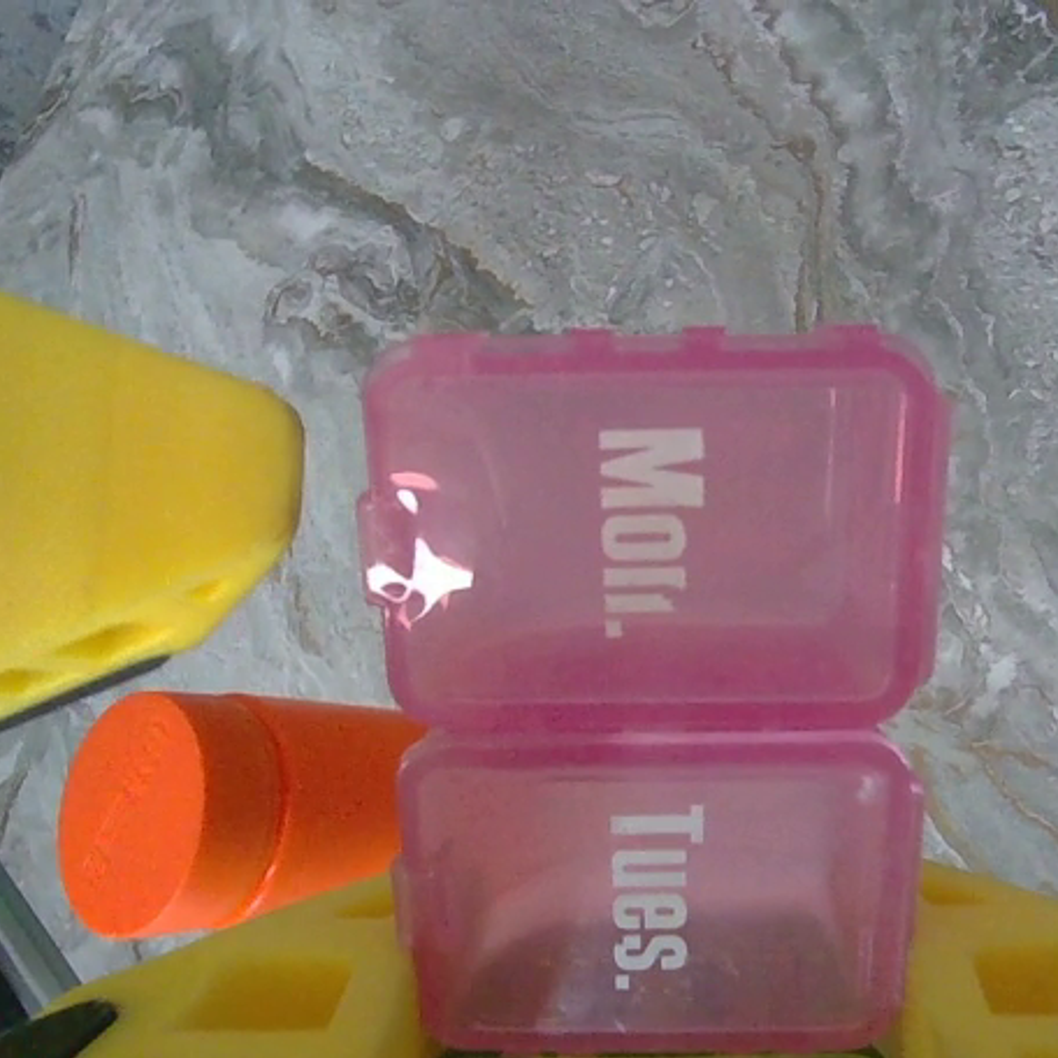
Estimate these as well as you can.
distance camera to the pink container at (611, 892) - 2.6 in
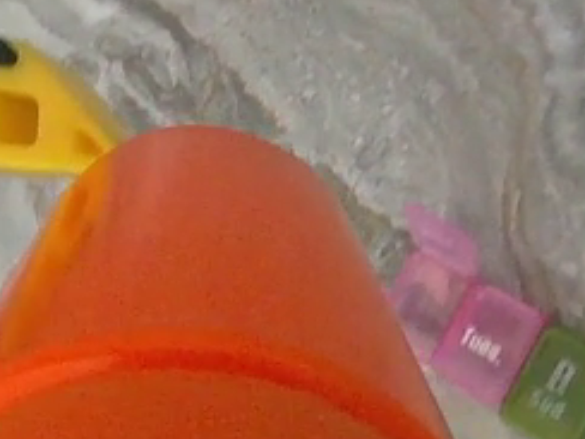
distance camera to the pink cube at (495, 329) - 13.7 in
